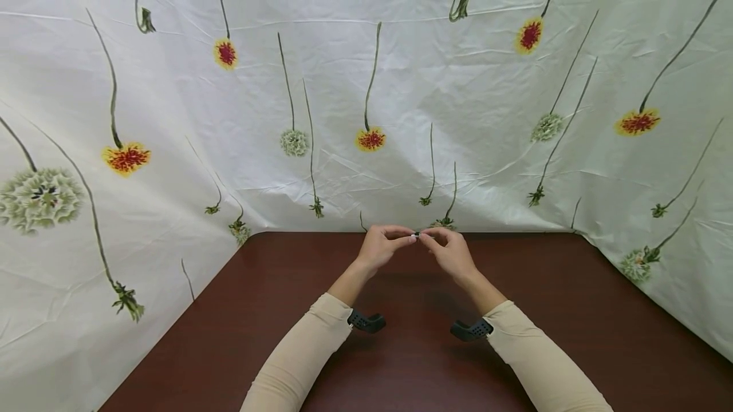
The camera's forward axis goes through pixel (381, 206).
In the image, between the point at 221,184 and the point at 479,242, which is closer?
the point at 221,184

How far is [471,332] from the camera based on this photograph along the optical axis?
443 millimetres

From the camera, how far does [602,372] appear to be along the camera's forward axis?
0.374 m

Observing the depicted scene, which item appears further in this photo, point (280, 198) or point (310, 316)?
point (280, 198)

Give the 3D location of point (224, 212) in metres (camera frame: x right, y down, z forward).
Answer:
(-0.412, 0.017, 0.728)

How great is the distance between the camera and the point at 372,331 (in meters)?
0.463

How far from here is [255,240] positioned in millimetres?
864

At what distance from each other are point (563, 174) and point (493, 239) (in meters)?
0.298

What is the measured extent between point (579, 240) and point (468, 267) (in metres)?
0.542

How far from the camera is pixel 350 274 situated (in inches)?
19.08

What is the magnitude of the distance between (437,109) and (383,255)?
374 millimetres

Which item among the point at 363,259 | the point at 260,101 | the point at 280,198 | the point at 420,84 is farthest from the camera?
the point at 280,198

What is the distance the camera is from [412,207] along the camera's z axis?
0.752 metres

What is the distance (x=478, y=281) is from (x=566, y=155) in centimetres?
47.2

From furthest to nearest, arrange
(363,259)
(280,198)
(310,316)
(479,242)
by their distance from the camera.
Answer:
(479,242), (280,198), (363,259), (310,316)

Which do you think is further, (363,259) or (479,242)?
(479,242)

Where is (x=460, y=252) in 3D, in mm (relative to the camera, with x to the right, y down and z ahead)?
(147, 95, 508)

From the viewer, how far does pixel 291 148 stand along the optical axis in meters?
0.702

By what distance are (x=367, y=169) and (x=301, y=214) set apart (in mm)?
267

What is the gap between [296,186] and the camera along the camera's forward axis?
0.763 m

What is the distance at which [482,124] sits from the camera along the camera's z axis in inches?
24.69

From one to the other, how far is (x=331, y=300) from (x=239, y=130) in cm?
51.9

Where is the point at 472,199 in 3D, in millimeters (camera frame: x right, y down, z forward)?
(242, -21, 727)
